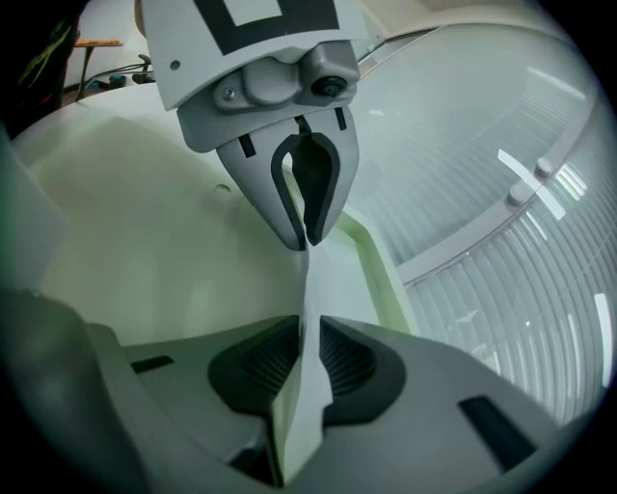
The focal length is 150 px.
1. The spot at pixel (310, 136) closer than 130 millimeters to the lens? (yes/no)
Yes
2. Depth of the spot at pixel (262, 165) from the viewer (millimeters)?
Around 84 millimeters
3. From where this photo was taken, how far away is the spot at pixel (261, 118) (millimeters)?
Around 62 millimeters
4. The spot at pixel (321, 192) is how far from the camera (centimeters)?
Around 11.5 centimeters
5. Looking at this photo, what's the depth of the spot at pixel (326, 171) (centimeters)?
Around 10.7 centimeters
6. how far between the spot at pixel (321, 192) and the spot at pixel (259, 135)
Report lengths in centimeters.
Around 6.3 centimeters
